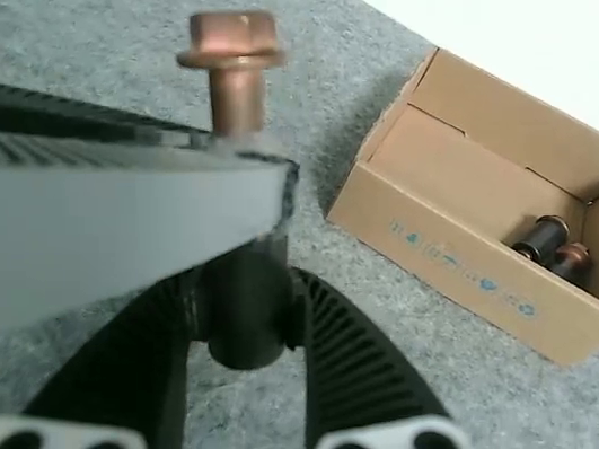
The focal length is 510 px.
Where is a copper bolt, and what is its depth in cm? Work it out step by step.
Pixel: (232, 43)
Edge pixels: (230, 11), (230, 135)
Apparent size = 135 − 11 = 124 px
Actual size ≈ 2.4 cm
Distance = focal length × actual size / apparent size = 510 × 2.4 / 124 = 9.9 cm
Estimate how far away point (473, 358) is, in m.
0.26
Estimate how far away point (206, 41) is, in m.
0.10
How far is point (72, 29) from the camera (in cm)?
35.4
